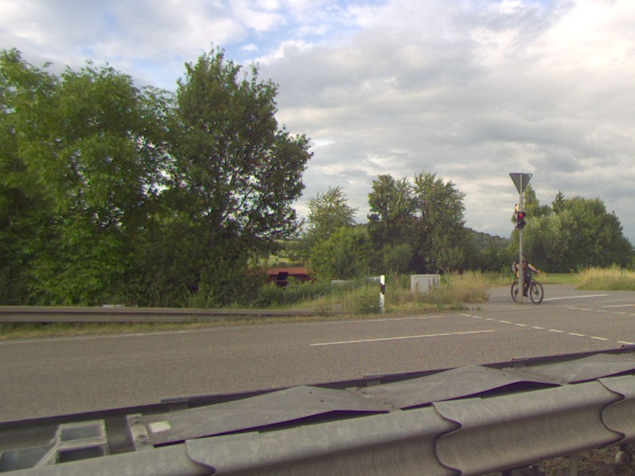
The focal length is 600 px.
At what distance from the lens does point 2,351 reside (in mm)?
10388

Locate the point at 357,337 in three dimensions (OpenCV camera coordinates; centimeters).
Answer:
(72, 169, 1054)

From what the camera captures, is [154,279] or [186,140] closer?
[186,140]

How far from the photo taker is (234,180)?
16.5m

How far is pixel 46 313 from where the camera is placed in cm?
1349

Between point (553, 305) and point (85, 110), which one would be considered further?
point (553, 305)

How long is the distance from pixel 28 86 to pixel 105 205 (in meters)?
3.28

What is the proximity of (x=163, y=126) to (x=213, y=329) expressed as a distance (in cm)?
646

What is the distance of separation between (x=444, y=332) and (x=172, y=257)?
9.04m

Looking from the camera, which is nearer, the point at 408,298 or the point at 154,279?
the point at 154,279

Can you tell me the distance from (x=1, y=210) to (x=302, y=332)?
32.0 feet

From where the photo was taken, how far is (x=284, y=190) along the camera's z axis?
18.5m

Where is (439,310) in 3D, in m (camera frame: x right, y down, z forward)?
(3.22, 1.86, 15.47)

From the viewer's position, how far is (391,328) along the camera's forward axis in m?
11.7

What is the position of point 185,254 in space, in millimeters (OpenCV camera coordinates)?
(-3548, 438, 17447)

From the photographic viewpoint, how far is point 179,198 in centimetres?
1712

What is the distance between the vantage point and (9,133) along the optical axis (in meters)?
18.0

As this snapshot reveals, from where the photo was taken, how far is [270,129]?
18.6m

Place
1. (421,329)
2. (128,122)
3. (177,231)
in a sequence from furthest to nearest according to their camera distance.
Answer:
(177,231), (128,122), (421,329)

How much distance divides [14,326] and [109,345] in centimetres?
362

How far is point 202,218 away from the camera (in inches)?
726

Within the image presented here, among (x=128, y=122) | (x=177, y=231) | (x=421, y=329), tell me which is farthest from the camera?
(x=177, y=231)

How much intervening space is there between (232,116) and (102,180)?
348 centimetres
